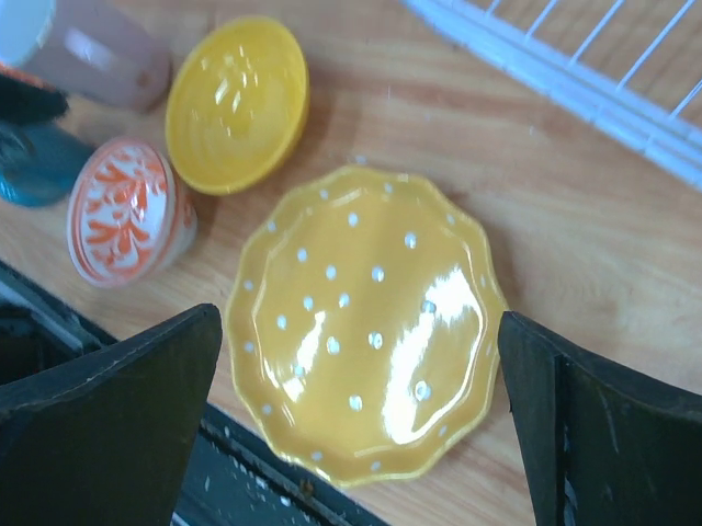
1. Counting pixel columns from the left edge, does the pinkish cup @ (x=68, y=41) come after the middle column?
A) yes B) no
B
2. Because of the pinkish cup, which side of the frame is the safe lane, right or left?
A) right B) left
A
